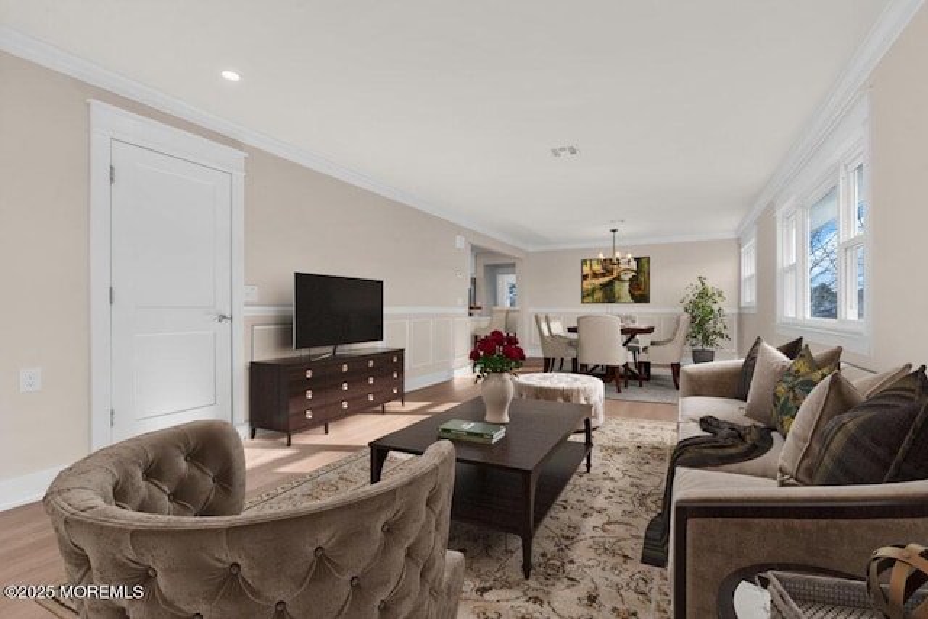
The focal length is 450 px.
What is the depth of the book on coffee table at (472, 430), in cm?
213.5
